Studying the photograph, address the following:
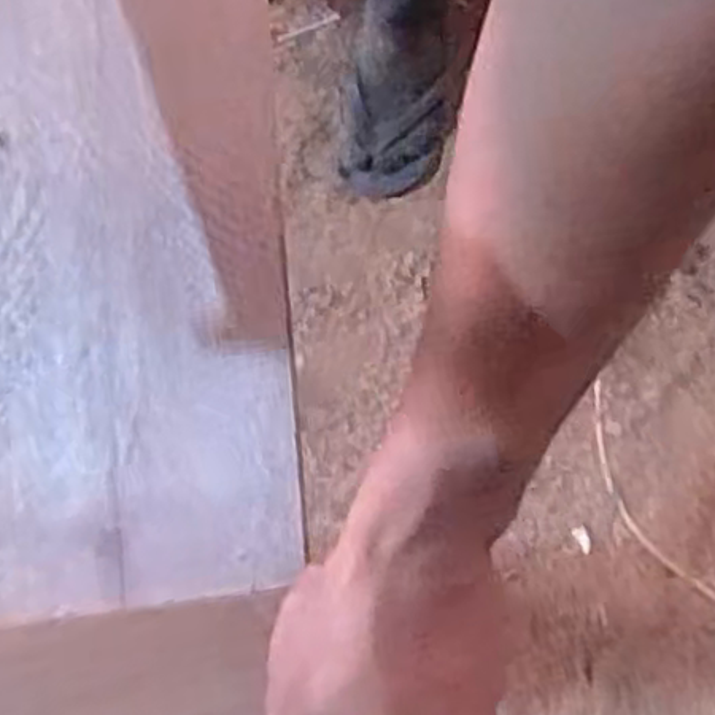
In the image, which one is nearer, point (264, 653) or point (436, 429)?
point (436, 429)

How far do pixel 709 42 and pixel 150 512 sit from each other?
29.1 centimetres

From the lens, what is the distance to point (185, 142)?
461mm

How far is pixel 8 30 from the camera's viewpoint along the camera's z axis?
1.547ft

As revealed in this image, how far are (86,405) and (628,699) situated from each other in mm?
893

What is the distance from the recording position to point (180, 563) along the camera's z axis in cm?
45.0

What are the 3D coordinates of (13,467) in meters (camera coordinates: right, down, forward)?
(-0.138, 0.042, 0.466)

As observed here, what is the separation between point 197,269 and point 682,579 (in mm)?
880

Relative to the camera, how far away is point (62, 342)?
1.525 feet

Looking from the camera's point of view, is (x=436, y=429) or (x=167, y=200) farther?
(x=167, y=200)

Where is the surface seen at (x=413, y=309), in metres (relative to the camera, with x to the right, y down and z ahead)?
(0.066, -0.058, 1.239)

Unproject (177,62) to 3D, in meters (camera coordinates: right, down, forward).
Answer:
(-0.078, -0.129, 0.463)

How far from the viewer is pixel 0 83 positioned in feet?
1.549

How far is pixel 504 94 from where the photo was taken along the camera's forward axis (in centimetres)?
32.4

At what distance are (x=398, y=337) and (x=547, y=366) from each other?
2.889 ft

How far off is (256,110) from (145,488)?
164mm

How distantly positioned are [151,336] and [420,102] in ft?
2.719

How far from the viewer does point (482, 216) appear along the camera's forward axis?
0.342 metres

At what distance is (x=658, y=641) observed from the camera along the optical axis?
118.2 cm

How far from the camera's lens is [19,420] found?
0.467 meters
